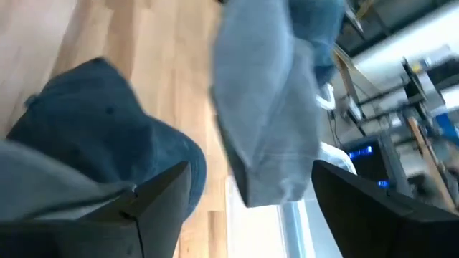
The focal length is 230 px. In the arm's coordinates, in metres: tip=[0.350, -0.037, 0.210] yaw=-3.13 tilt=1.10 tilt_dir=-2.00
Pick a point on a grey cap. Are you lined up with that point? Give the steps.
Grey cap: at (54, 183)
Where the gripper would land, going straight down: (116, 231)
Error right in the image ≈ -0.072 m
Error up in the image ≈ 0.020 m
Image right, in the arm's axes = (cos(yaw), sin(yaw)) = (cos(-3.13), sin(-3.13)) = (-1.000, -0.012)
Image up, in the arm's axes = (-sin(yaw), cos(yaw)) = (0.012, -1.000)
Move = error right * image right + error up * image up = -0.072 * (-1.000, -0.012) + 0.020 * (0.012, -1.000) = (0.072, -0.019) m
Goal = tip + move = (0.350, -0.037) + (0.072, -0.019) = (0.422, -0.056) m
Length of the move = sqrt(0.072^2 + (-0.019)^2) = 0.074 m
Lined up (within 0.02 m)? 0.074 >= 0.02, so no
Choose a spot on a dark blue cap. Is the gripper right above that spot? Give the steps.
Dark blue cap: at (94, 143)
Where the gripper would land, going straight down: (116, 231)
Error right in the image ≈ -0.053 m
Error up in the image ≈ 0.072 m
Image right, in the arm's axes = (cos(yaw), sin(yaw)) = (cos(-3.13), sin(-3.13)) = (-1.000, -0.012)
Image up, in the arm's axes = (-sin(yaw), cos(yaw)) = (0.012, -1.000)
Move = error right * image right + error up * image up = -0.053 * (-1.000, -0.012) + 0.072 * (0.012, -1.000) = (0.054, -0.071) m
Goal = tip + move = (0.350, -0.037) + (0.054, -0.071) = (0.404, -0.108) m
Length of the move = sqrt(0.054^2 + (-0.071)^2) = 0.089 m
Lined up (within 0.02 m)? 0.089 >= 0.02, so no
